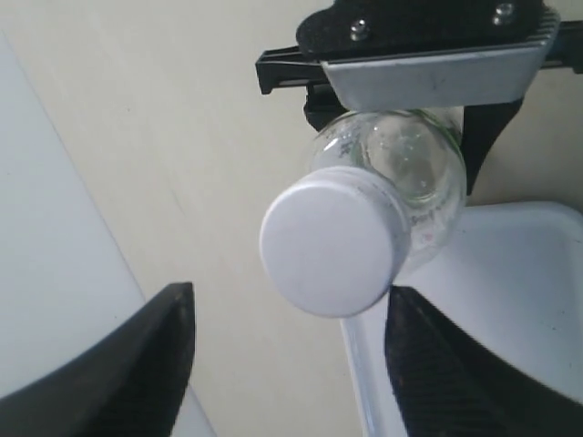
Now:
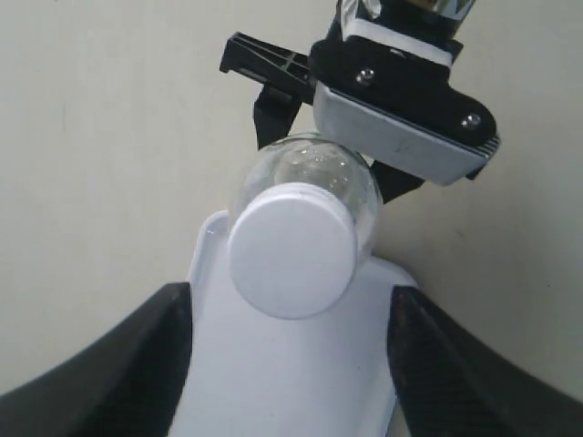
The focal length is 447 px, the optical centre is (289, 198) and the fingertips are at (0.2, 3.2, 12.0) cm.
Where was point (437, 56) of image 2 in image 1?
out of view
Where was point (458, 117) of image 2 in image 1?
[485, 18]
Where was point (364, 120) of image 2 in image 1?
[379, 75]
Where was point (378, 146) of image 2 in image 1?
[412, 93]
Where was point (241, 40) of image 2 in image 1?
[268, 57]
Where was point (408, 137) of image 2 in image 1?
[434, 68]
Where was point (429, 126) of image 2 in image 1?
[452, 45]
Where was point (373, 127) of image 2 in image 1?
[392, 77]
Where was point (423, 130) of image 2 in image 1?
[447, 53]
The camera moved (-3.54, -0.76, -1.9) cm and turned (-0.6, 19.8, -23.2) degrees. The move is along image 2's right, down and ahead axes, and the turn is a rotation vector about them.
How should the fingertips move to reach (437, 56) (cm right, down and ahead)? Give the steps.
In image 1: out of view, so can't triangulate
Depth by eye ~ 18.2 cm
Right of the camera = (x - centre x) * depth / focal length = (437 - 289) * 18.2 / 447 = 6.0 cm
Down from the camera = (y - centre y) * depth / focal length = (56 - 198) * 18.2 / 447 = -5.8 cm
From the fingertips = (right, down, depth) - fingertips = (6.0, -5.8, 18.2) - (0.2, 3.2, 12.0) = (5.8, -9.0, 6.2) cm
Between the fingers? no
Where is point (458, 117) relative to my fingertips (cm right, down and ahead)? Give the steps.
In image 1: (485, 18)
Lens distortion: small
With the camera's turn undone = (485, 18) rotated by (0.6, -19.8, 23.2) degrees = (372, 85)
Shift in x = 372 - 458 = -86 px
Pixels from centre = 372 - 289 = 83 px
Depth = (focal length * move right - pixels from centre * move ahead) / shift = (447 * (-3.54) - 83 * (-1.9)) / (-86) = (-1582.38 - (-157.7)) / (-86) = -1424.68 / (-86) = 16.6 cm
Right of the camera = (x - centre x) * depth / focal length = (458 - 289) * 16.6 / 447 = 6.3 cm
Down from the camera = (y - centre y) * depth / focal length = (117 - 198) * 16.6 / 447 = -3.0 cm
From the fingertips = (right, down, depth) - fingertips = (6.3, -3.0, 16.6) - (0.2, 3.2, 12.0) = (6.1, -6.2, 4.6) cm
Between the fingers? no
